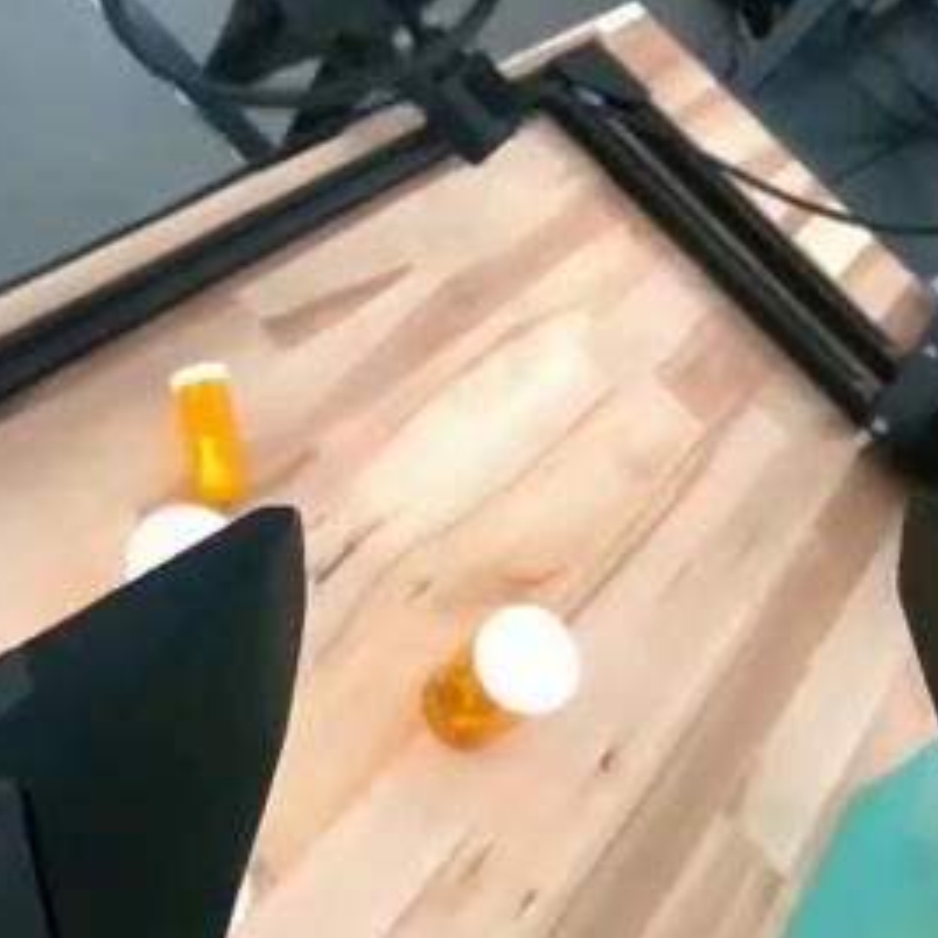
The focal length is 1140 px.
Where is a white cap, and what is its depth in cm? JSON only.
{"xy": [526, 645], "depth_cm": 46.3}
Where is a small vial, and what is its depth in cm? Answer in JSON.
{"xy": [208, 428], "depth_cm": 50.8}
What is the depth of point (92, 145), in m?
1.657
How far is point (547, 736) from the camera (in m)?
0.520
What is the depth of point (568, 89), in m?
0.782
